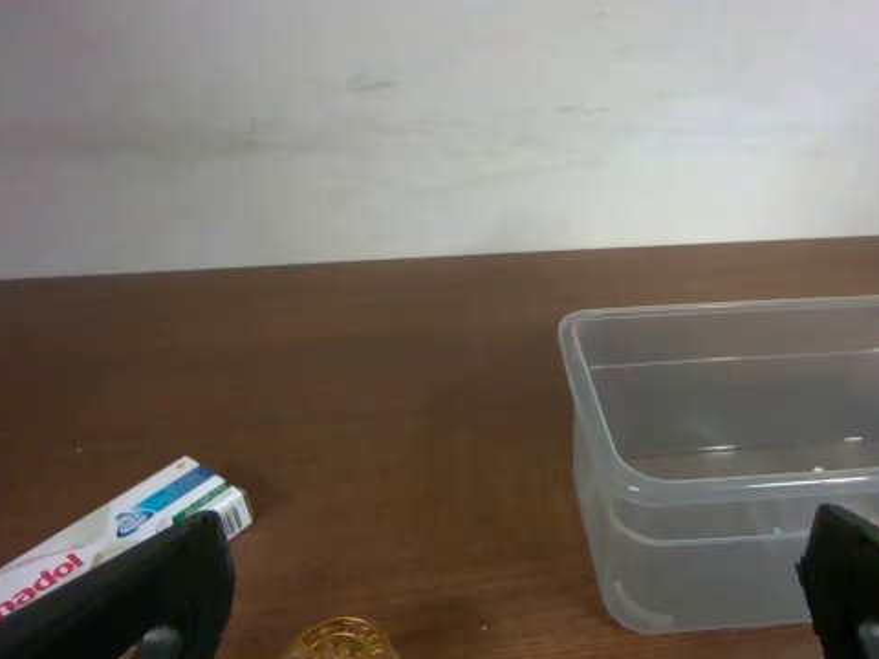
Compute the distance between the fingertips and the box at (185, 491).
27.3 cm

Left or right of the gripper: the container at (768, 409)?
right

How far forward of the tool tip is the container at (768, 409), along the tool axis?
22.1 cm

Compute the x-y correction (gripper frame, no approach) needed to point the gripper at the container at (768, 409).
right 14.3 cm; down 12.2 cm

